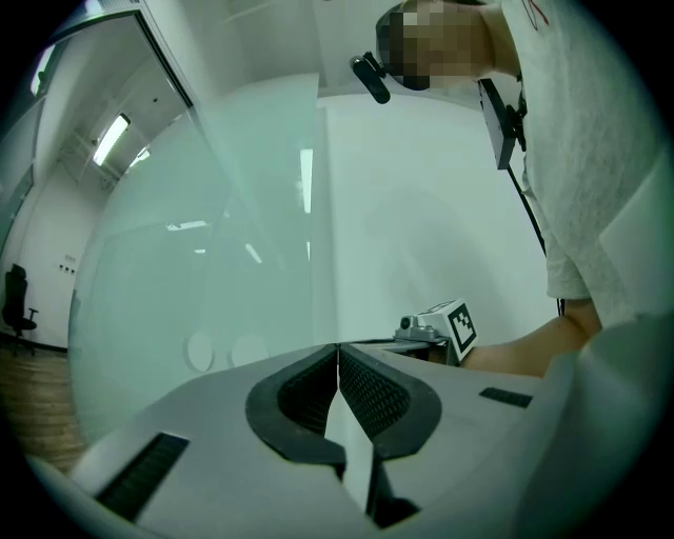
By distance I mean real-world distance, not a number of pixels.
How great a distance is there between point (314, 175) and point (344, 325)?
536mm

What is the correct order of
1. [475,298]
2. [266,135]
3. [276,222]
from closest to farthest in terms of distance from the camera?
[475,298] < [276,222] < [266,135]

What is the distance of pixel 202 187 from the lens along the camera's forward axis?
577mm

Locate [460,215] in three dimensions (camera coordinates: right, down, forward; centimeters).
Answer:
(38.0, -16.3, 40.7)

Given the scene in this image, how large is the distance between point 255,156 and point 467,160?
946mm

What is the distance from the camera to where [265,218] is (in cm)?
50.4

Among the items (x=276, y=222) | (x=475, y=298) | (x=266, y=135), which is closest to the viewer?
(x=475, y=298)

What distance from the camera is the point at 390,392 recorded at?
0.063 meters

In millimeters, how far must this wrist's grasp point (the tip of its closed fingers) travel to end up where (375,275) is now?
324

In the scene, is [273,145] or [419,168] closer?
[419,168]

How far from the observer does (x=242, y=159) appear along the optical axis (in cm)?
63.1

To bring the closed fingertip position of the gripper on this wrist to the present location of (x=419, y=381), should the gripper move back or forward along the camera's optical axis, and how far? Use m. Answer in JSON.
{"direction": "back", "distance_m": 0.051}

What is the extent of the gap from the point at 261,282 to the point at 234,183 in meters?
0.488

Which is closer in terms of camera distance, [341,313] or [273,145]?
[341,313]

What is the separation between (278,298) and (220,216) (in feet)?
1.350

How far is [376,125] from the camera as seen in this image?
1.887ft

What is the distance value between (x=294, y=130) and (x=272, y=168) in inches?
14.27

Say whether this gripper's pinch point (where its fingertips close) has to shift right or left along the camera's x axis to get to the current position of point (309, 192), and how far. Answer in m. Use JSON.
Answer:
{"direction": "left", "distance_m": 0.109}

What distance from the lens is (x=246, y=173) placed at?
590 mm

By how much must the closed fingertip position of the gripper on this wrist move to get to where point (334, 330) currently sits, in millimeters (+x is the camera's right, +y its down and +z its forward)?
(-17, 108, 287)

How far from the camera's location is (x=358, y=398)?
0.262 ft

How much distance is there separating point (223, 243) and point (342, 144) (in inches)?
23.86

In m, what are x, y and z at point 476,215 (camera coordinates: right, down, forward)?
(0.446, -0.170, 0.401)

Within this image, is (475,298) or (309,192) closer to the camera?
(475,298)

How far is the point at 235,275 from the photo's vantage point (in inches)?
17.43

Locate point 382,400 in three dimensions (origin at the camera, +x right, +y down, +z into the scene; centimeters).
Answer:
(2.3, 6.8, 6.5)

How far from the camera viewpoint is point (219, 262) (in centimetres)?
45.6
